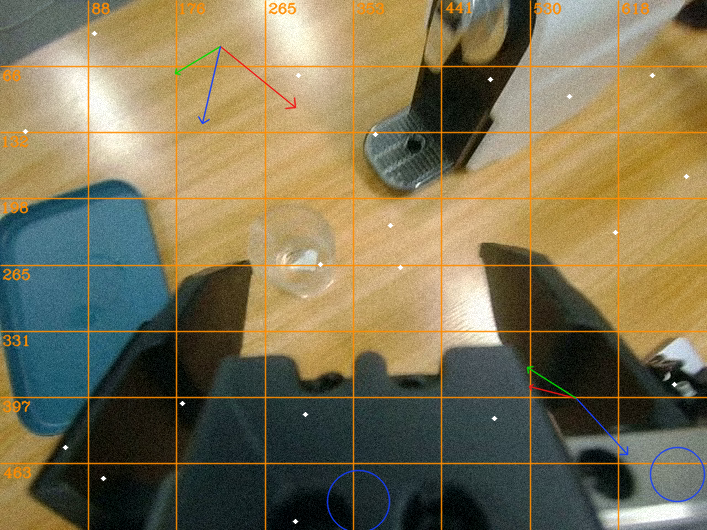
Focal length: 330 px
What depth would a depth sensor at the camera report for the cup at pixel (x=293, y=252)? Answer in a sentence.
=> The cup at pixel (x=293, y=252) lies at roughly 351 mm from the camera.
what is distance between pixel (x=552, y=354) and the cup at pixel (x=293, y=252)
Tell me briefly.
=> Straight-line distance, pixel (x=552, y=354) to the cup at pixel (x=293, y=252): 301 mm.
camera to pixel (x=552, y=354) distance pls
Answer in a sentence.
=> The estimated depth of pixel (x=552, y=354) from the camera is 81 mm.
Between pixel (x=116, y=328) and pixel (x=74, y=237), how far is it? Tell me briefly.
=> As the crow flies, pixel (x=74, y=237) to pixel (x=116, y=328) is 110 mm.
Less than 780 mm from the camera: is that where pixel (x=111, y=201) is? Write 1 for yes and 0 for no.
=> 1
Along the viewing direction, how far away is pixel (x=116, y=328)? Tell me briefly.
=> The range from the camera to pixel (x=116, y=328) is 332 mm.
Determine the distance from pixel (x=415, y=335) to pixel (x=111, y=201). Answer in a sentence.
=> The actual distance between pixel (x=415, y=335) and pixel (x=111, y=201) is close to 357 mm.
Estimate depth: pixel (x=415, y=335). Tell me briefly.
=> In camera coordinates, pixel (x=415, y=335) has a depth of 343 mm.
